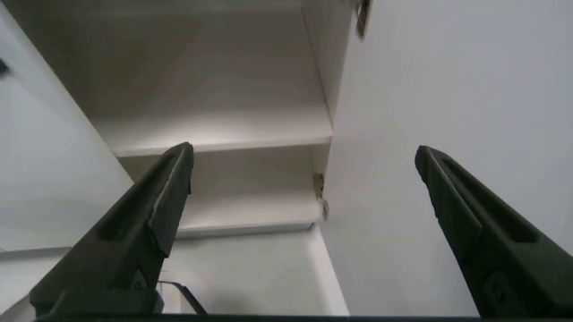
[request] Does the camera see the spot at (362, 188) from a shorter distance than the spot at (335, 124)? Write 1 for yes and 0 for no.
[reply] 1
[request] So how far is the spot at (436, 93) from the spot at (362, 188)? Answer in a sentence.
[reply] A straight line from the spot at (436, 93) to the spot at (362, 188) would be 201 mm long.
[request] Is the spot at (123, 89) located more distant from the camera compared to the spot at (417, 20)? Write 1 for yes and 0 for no.
[reply] 1
[request] Say the depth of the spot at (37, 182). Answer in a sentence.
[reply] From the viewpoint of this photo, the spot at (37, 182) is 502 mm away.
[request] camera to the spot at (436, 93) distance pls
Tell me briefly.
[reply] The spot at (436, 93) is at a depth of 220 mm.
[request] Camera-to-spot at (261, 189) range? Answer in a sentence.
[reply] The photo places the spot at (261, 189) at a depth of 749 mm.
[request] Distance between the spot at (417, 20) and the spot at (335, 124) please
Answer in a sentence.
[reply] The direct distance between the spot at (417, 20) and the spot at (335, 124) works out to 251 mm.
